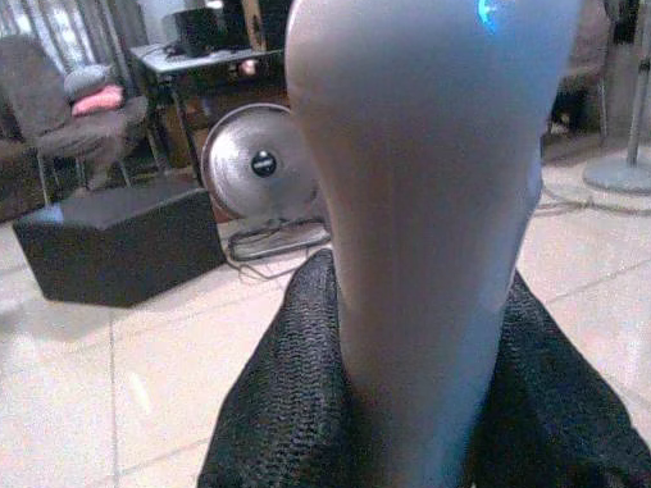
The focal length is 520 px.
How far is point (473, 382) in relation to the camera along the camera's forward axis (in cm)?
6.1

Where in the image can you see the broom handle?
(435, 188)

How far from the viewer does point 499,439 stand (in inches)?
2.50

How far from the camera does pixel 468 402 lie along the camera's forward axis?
6.2 centimetres

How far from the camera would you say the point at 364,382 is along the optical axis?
0.063 m

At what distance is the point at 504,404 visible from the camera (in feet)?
0.206

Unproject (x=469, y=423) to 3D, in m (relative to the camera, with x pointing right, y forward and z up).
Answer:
(0.018, 0.064, -0.022)

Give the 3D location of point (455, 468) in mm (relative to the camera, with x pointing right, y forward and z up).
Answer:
(17, 68, -30)

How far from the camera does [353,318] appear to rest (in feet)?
0.195

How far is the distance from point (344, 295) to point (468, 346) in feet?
0.049

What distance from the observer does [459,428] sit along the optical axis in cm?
6.4

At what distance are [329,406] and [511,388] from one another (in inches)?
0.87

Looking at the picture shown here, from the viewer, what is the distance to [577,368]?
0.205ft
